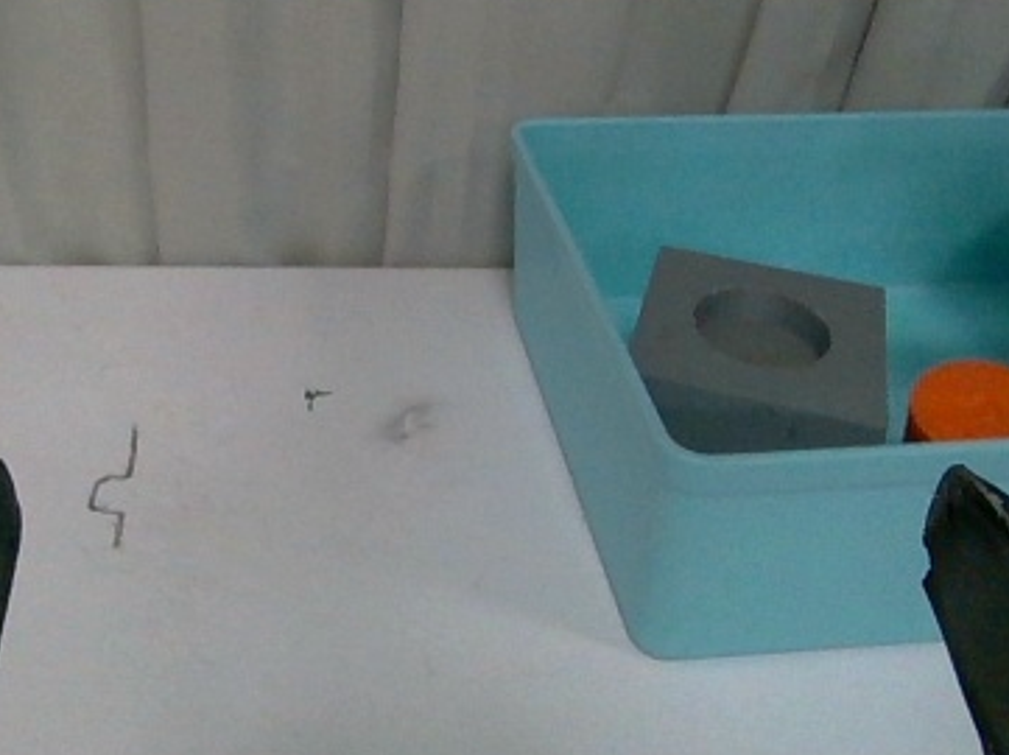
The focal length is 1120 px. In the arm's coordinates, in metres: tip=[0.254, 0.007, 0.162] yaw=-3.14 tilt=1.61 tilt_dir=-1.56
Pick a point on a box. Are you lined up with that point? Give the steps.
Box: at (770, 566)
Going straight down, the gripper lands: below the picture
Gap right in the picture ≈ 0.135 m
Gap up in the picture ≈ 0.190 m
Picture right, in the arm's axes = (cos(yaw), sin(yaw)) = (cos(-3.14), sin(-3.14)) = (-1.000, -0.002)
Picture up, in the arm's axes = (-sin(yaw), cos(yaw)) = (0.002, -1.000)
Move = gap right × picture right + gap up × picture up = 0.135 × (-1.000, -0.002) + 0.190 × (0.002, -1.000) = (-0.135, -0.190) m
New position = tip + move = (0.254, 0.007) + (-0.135, -0.190) = (0.119, -0.183) m
Distance to move = √((-0.135)² + (-0.190)²) = 0.233 m
Lined up (within 0.02 m)? 0.233 ≥ 0.02, so no
